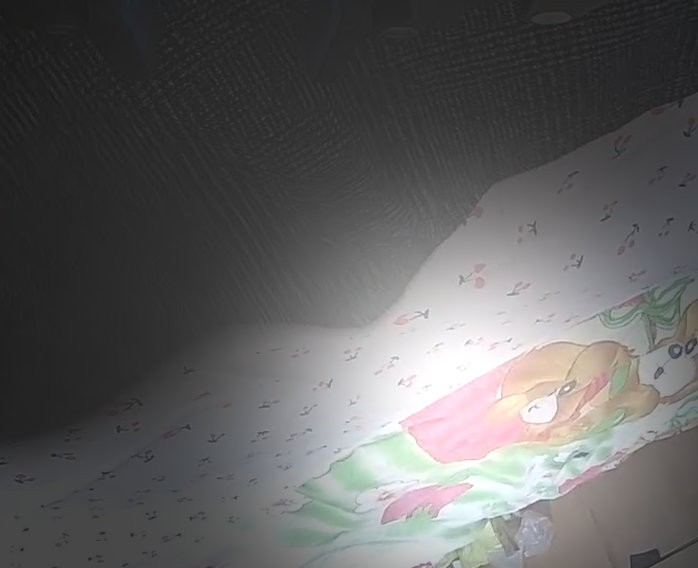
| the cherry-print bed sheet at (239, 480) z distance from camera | 48.5 centimetres |
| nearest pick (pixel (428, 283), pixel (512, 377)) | pixel (428, 283) |
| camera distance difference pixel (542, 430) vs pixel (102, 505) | 13.2 centimetres |
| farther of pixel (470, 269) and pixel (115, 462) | pixel (115, 462) |
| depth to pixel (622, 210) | 31.6 centimetres |
